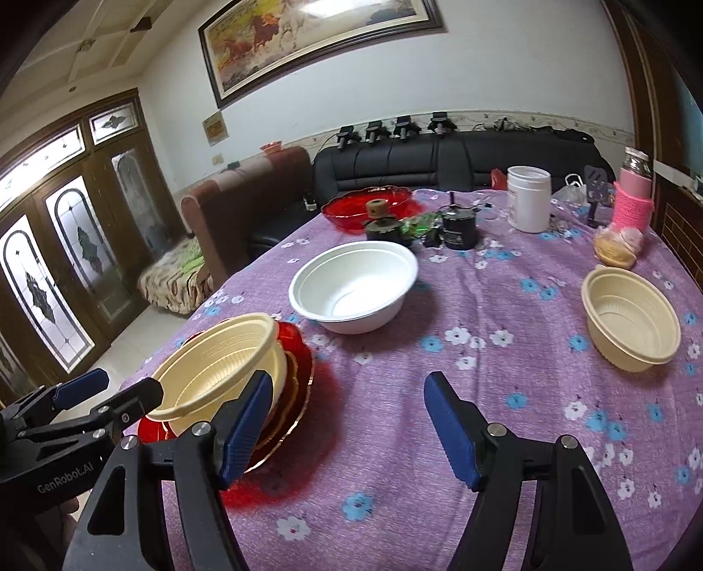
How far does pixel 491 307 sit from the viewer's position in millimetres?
279

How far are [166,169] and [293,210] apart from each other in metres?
2.270

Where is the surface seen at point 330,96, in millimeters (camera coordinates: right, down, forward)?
(-111, -1370, 1407)

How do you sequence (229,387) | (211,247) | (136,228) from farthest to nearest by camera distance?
(136,228) → (211,247) → (229,387)

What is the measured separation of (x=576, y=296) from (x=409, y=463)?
27.6 centimetres

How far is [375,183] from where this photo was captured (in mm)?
1429

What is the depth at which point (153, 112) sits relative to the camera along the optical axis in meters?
1.929

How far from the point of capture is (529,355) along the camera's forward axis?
0.215 m

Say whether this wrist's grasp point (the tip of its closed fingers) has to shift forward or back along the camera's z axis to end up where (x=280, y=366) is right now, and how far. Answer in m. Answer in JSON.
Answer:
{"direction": "forward", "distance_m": 0.072}

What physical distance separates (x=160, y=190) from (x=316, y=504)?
3531 mm

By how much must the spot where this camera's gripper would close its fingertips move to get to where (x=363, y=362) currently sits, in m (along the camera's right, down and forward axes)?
(0.015, 0.023, 0.137)

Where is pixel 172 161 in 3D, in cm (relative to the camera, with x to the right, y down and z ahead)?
(-204.0, -165.2, 234.4)

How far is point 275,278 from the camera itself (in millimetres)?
438

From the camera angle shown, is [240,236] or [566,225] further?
[240,236]

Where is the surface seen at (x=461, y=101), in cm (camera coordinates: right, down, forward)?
(65.4, -115.4, 112.6)

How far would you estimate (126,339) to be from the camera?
2.000m

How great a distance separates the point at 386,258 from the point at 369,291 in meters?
0.048

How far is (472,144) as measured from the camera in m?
1.122

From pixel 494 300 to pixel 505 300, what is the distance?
0.014 meters

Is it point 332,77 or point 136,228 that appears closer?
point 332,77

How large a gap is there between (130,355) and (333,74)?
2689 millimetres

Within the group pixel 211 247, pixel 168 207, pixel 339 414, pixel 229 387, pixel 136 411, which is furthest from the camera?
pixel 168 207

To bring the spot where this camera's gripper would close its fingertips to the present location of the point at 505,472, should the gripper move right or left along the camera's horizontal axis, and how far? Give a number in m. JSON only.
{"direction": "right", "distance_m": 0.042}

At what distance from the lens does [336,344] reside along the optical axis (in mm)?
290

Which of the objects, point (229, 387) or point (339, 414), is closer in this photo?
point (229, 387)

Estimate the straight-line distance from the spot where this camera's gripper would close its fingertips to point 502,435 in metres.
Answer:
0.078

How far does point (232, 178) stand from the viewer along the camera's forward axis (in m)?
1.250
